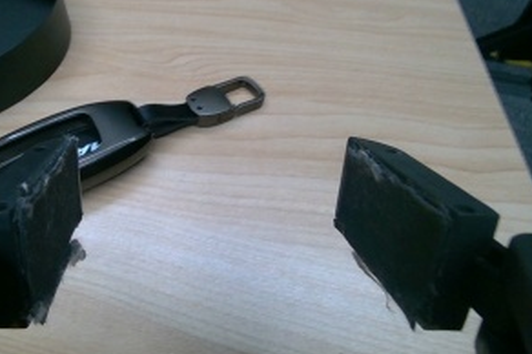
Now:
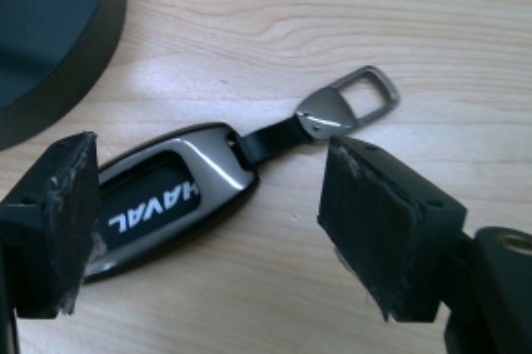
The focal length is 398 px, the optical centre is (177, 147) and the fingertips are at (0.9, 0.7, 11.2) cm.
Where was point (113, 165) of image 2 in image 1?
[31, 126]
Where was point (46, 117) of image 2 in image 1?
out of view
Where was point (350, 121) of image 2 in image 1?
[227, 106]
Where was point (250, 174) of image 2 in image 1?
[143, 130]
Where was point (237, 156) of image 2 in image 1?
[135, 119]
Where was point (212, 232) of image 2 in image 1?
[111, 183]
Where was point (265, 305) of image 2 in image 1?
[153, 238]
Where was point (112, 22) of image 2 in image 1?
[53, 45]
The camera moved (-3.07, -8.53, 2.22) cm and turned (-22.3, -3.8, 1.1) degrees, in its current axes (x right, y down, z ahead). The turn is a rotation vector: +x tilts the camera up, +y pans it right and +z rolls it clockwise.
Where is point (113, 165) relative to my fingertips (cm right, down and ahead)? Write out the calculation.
In image 1: (31, 126)
Lens distortion: small
With the camera's turn undone = (31, 126) rotated by (22.3, 3.8, -1.1) degrees = (45, -36)
Parallax in y = -36 - 165 = -201 px
Pixels from centre = -36 - 147 = -183 px
Depth = (focal length × move down - pixels from centre × move ahead) / parallax = (398 × (-8.53) - (-183) × 2.22) / (-201) = (-3394.94 - (-406.26)) / (-201) = -2988.68 / (-201) = 14.9 cm
Right of the camera = (x - centre x) × depth / focal length = (113 - 177) × 14.9 / 398 = -2.4 cm
Down from the camera = (y - centre y) × depth / focal length = (165 - 147) × 14.9 / 398 = 0.7 cm
Offset = (right, down, depth) - fingertips = (-2.4, 0.7, 14.9) - (0.9, 0.7, 11.2) = (-3.3, 0.0, 3.7) cm
Between the fingers? no
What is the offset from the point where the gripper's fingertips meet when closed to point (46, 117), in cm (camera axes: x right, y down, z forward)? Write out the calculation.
In image 1: out of view, so can't triangulate
Depth ≈ 16.4 cm
Right of the camera = (x - centre x) × depth / focal length = (46 - 177) × 16.4 / 398 = -5.4 cm
Down from the camera = (y - centre y) × depth / focal length = (117 - 147) × 16.4 / 398 = -1.2 cm
Offset = (right, down, depth) - fingertips = (-5.4, -1.2, 16.4) - (0.9, 0.7, 11.2) = (-6.3, -1.9, 5.2) cm
Between the fingers? no
